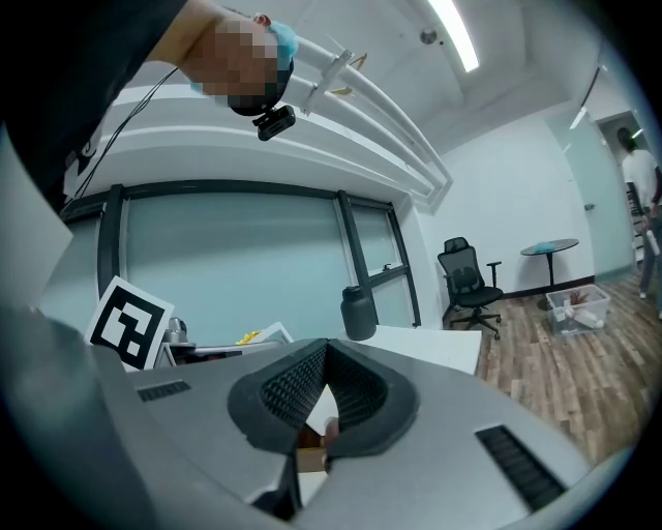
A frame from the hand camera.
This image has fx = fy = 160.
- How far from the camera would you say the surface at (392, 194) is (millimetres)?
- 1662 millimetres
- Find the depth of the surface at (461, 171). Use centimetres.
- 180.4 centimetres
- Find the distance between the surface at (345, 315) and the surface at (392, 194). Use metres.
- 1.599 metres
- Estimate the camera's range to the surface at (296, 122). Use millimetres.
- 792 millimetres
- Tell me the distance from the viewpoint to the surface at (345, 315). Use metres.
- 0.634 metres
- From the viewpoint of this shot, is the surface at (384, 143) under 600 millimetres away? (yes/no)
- no
